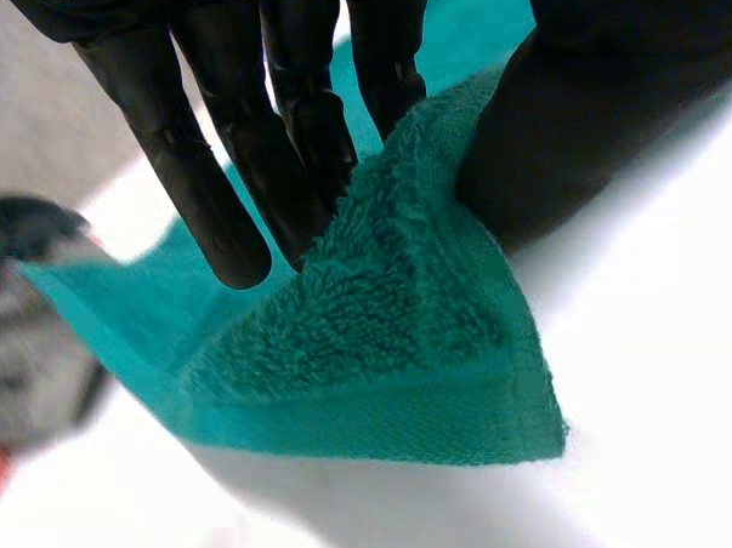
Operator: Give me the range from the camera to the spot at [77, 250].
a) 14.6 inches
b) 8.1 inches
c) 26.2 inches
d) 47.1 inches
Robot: a) 14.6 inches
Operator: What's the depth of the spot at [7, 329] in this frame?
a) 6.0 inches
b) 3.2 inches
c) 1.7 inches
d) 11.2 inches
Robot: d) 11.2 inches
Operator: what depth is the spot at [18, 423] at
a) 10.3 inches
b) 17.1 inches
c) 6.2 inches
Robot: a) 10.3 inches
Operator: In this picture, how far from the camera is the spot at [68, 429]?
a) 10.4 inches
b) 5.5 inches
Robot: a) 10.4 inches
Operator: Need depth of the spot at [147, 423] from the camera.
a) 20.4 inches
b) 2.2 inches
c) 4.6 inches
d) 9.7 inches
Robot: d) 9.7 inches
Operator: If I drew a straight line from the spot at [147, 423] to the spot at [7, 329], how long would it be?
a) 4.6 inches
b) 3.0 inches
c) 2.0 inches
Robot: a) 4.6 inches
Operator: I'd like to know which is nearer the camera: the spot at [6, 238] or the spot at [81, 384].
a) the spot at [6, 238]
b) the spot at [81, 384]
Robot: b) the spot at [81, 384]
